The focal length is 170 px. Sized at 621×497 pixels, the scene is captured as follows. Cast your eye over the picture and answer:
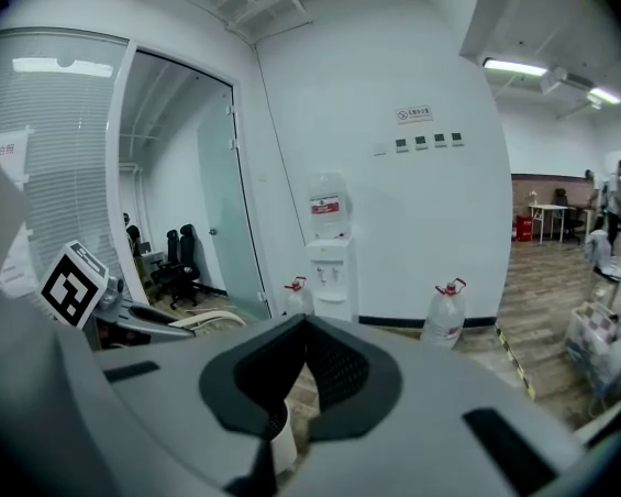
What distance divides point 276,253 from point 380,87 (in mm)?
1515

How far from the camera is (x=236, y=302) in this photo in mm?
1804

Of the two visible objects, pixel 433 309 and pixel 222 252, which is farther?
pixel 222 252

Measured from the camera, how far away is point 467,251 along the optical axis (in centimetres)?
86.0

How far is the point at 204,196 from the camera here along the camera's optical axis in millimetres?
1614

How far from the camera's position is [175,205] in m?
2.26

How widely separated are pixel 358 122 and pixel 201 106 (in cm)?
191.7

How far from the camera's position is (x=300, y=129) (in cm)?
110.2

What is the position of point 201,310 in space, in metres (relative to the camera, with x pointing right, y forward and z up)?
(-1.407, 1.893, -0.822)

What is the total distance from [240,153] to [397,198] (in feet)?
3.91

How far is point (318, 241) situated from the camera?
3.658 ft

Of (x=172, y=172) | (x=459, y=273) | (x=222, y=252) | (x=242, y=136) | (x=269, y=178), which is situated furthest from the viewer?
(x=172, y=172)

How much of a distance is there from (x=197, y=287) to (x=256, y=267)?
200.8cm

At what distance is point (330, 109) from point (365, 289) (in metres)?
1.40

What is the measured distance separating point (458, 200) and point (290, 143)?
1.28m

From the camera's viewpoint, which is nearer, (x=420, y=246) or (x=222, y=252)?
(x=420, y=246)

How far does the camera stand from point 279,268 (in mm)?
1464

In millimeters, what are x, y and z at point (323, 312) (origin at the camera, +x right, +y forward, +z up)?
(95, 1183, -473)

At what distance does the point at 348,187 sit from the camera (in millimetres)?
1101

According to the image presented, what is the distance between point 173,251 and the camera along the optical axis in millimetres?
2450

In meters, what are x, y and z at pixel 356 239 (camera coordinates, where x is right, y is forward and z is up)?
(0.339, 1.190, 0.067)

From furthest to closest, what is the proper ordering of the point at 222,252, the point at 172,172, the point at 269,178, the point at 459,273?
the point at 172,172 → the point at 222,252 → the point at 269,178 → the point at 459,273
